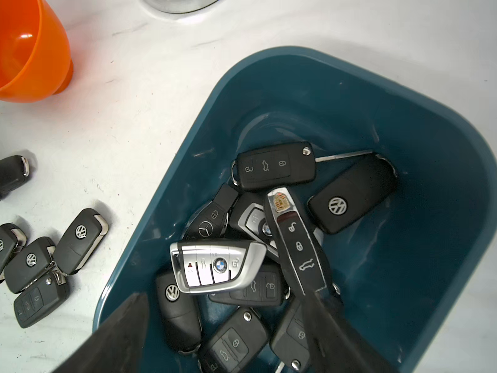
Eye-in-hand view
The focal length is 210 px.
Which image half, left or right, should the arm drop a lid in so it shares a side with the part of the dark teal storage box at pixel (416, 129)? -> right
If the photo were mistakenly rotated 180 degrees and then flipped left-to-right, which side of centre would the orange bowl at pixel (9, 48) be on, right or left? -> left
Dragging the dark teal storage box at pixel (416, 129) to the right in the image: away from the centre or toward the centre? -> away from the centre
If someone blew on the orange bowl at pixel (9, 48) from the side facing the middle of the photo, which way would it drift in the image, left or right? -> left
